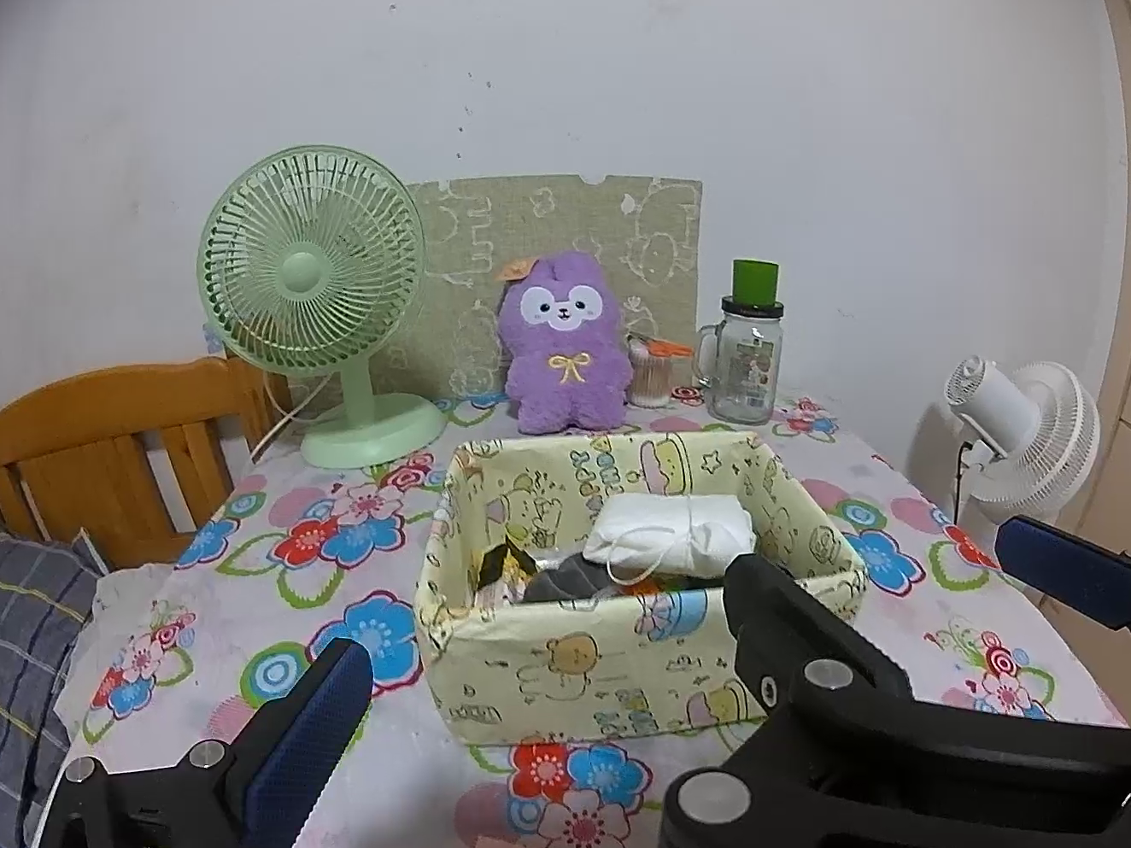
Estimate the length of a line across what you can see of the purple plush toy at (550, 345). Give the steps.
Real size ≈ 13.0 cm
Edges: (507, 350), (623, 337)
Size in pixels = √((623 - 507)² + (350 - 337)²) = 117 px
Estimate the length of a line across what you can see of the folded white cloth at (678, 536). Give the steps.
Real size ≈ 8.7 cm
Edges: (587, 536), (756, 536)
Size in pixels = 756 - 587 = 169 px
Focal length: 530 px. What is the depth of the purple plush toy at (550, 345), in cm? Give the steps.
Distance = focal length × real size / size in pixels = 530 × 13.0 / 117 = 58.9 cm
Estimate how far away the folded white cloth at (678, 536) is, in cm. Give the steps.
Distance = focal length × real size / size in pixels = 530 × 8.7 / 169 = 27.3 cm
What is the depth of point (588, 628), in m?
0.192
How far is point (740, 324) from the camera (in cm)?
54.1
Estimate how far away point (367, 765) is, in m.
0.227
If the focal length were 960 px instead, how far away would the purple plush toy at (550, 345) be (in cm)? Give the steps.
Distance = focal length × real size / size in pixels = 960 × 13.0 / 117 = 106.7 cm
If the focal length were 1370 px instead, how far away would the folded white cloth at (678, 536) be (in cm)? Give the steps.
Distance = focal length × real size / size in pixels = 1370 × 8.7 / 169 = 70.5 cm
